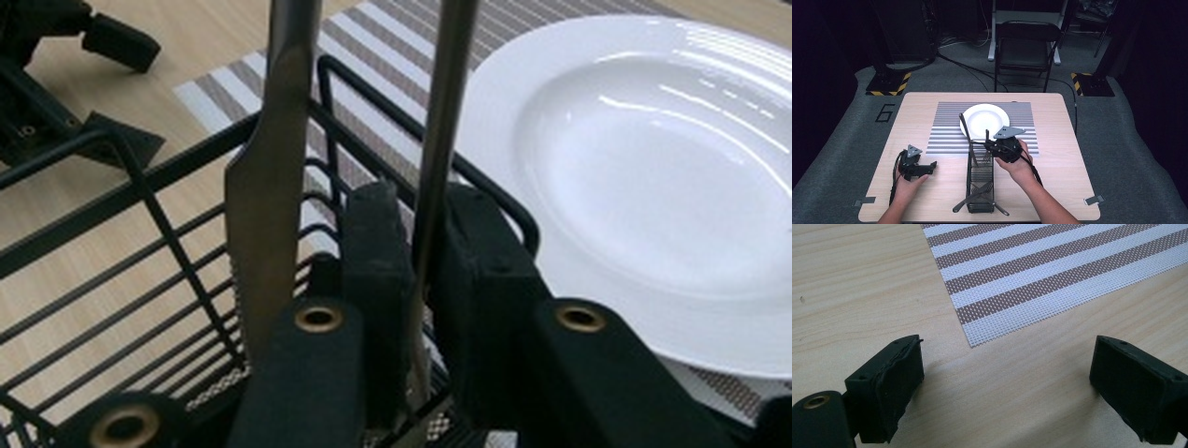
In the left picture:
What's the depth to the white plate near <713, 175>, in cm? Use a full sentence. Measured from the camera, the white plate near <713, 175> is 29.2 centimetres away.
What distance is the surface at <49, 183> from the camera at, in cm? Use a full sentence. From where the picture was taken, the surface at <49, 183> is about 29.1 centimetres away.
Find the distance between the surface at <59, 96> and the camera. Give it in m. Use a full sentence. In this image, the depth of the surface at <59, 96> is roughly 0.332 metres.
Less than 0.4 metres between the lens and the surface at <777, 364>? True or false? true
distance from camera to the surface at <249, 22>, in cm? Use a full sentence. Along the camera's viewing axis, the surface at <249, 22> is 37.8 centimetres out.
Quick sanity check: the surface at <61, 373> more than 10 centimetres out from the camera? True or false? true
